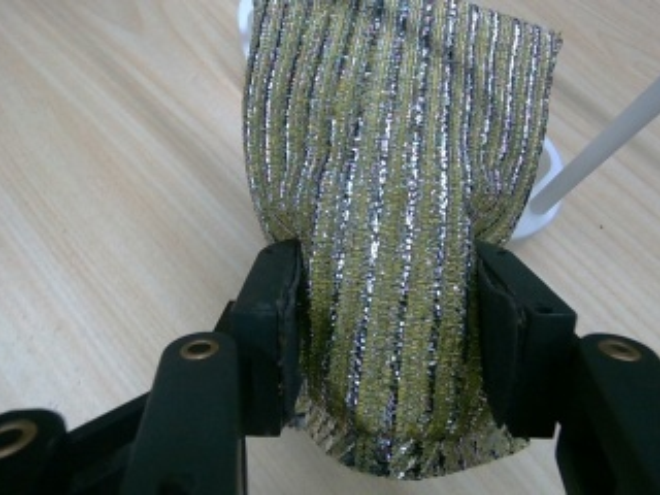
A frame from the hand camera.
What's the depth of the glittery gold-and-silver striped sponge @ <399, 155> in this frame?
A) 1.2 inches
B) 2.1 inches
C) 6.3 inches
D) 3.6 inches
D
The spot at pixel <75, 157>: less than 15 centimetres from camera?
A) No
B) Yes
A
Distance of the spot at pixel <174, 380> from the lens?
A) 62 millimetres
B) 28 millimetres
A
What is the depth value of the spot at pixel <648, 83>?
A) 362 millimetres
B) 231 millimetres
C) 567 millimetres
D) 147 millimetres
B
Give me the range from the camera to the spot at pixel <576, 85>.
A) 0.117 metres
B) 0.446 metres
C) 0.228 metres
C
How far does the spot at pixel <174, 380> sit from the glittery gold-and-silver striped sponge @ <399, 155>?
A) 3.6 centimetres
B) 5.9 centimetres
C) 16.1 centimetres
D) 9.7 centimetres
B
